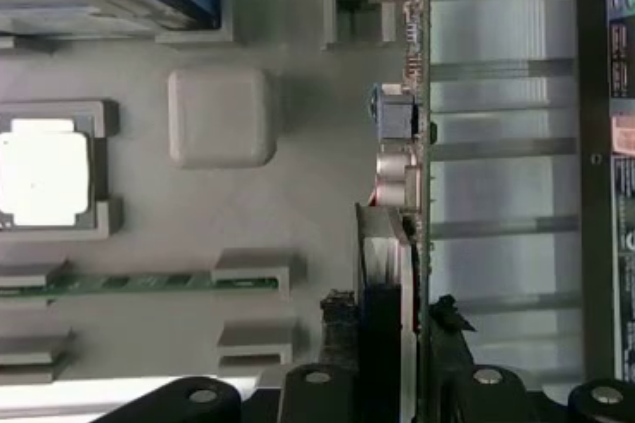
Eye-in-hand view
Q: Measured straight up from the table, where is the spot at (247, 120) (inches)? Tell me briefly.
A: Measured up from the table, the spot at (247, 120) is at 5.8 inches.
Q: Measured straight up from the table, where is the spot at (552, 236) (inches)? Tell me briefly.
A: The spot at (552, 236) is 0.0 inches above the table.
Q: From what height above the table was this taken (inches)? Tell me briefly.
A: The camera is 13.3 inches above the table.
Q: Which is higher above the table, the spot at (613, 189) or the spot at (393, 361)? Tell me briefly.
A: Of the spot at (613, 189) and the spot at (393, 361), the spot at (393, 361) is higher.
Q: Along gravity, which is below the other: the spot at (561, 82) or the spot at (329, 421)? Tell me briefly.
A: Of the spot at (561, 82) and the spot at (329, 421), the spot at (561, 82) is lower.
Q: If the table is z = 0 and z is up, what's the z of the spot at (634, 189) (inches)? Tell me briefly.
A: The spot at (634, 189) is 0.6 inches above the table.
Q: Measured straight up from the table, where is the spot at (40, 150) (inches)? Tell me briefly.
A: The spot at (40, 150) is 1.0 inches above the table.
